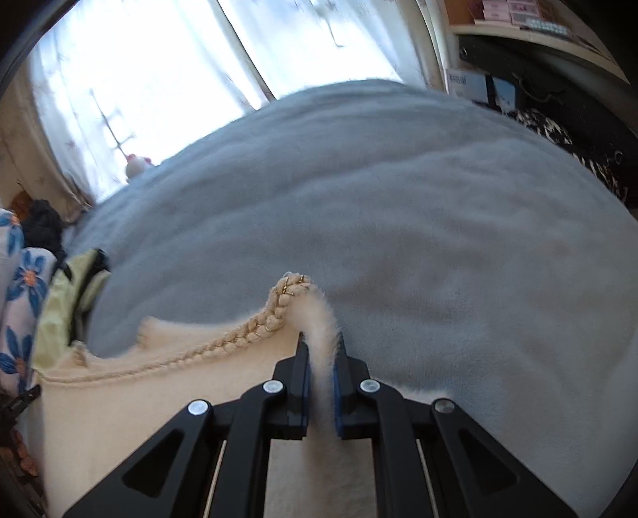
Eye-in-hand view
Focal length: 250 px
The depth of the sweater seen at (159, 398) is 13.9 cm.
The offset in depth of the surface at (369, 88) relative to the surface at (438, 246) is 38.6 cm.
The camera is separated from the surface at (483, 365) by 12.3 cm.
The distance between the camera and the surface at (146, 242) comes out to 34.3 cm.
Seen from the camera, the surface at (481, 141) lies at a depth of 28.2 cm.
distance from the sweater seen at (159, 398) to the surface at (438, 246) is roughly 26.0 cm
Measured in 3D, the distance from the surface at (483, 365) to the surface at (481, 141) is 34.7 cm.
Along the camera's viewing axis, the surface at (178, 222) is 34.6 cm out.
